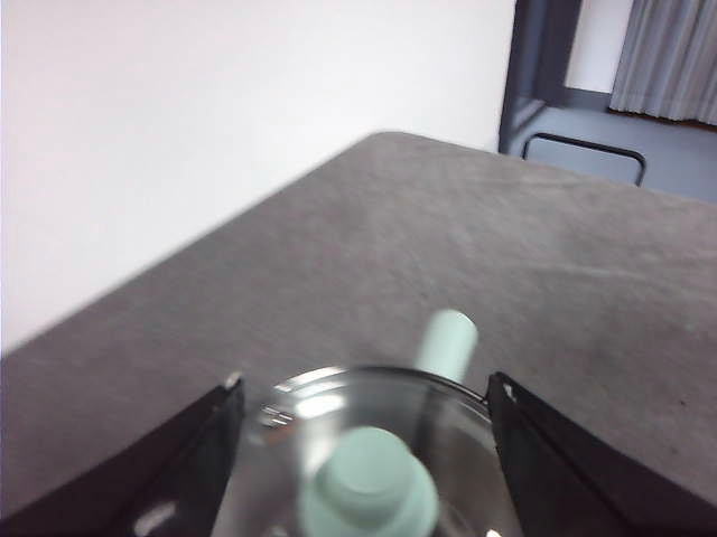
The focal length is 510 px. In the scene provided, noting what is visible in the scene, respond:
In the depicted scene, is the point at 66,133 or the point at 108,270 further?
the point at 108,270

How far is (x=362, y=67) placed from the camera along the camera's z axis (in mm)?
801

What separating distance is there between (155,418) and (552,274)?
0.425 meters

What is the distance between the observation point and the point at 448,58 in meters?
1.041

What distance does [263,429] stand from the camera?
0.233 m

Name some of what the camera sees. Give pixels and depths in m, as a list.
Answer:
- mint-green knob [369, 492]: 0.173 m
- lid [370, 449]: 0.183 m

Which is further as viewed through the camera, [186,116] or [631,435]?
[186,116]

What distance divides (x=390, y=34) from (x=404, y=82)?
106mm

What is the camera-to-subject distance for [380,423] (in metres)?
0.247

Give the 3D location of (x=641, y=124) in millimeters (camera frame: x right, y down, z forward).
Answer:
(1572, -829, 2933)

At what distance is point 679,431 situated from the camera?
404 millimetres

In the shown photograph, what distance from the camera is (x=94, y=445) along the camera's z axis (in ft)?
1.314

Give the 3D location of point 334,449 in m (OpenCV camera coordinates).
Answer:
(-0.012, 0.066, 0.186)

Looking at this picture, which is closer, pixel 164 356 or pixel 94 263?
pixel 164 356

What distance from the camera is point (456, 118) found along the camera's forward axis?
1181mm

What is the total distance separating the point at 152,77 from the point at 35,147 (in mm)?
132

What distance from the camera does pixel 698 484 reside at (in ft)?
1.204

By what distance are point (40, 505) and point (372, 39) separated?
0.826 m
